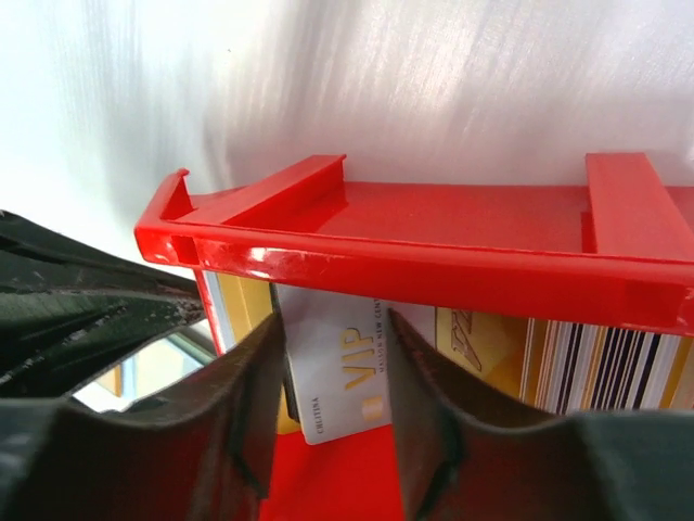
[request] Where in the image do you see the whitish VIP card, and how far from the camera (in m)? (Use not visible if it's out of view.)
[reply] (347, 375), 0.15 m
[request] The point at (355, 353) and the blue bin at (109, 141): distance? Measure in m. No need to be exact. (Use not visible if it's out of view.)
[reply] not visible
